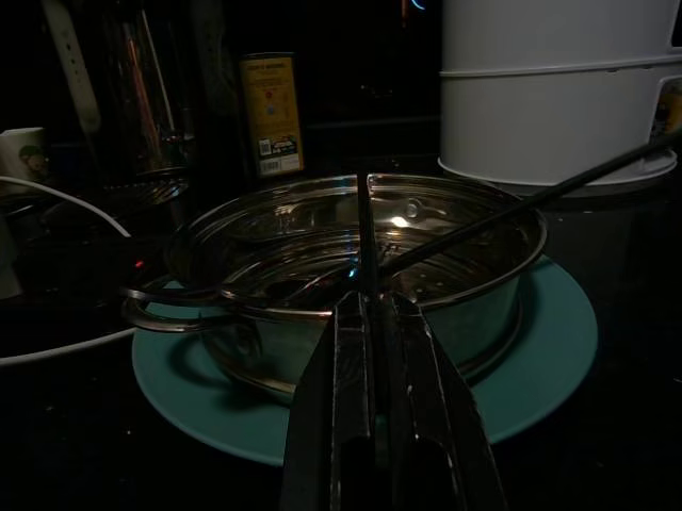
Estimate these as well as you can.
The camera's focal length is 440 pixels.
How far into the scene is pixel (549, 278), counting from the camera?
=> 22 cm
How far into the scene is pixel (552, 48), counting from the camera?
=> 38 cm
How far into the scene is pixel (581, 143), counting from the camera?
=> 40 cm
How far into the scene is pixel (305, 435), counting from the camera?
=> 7 cm
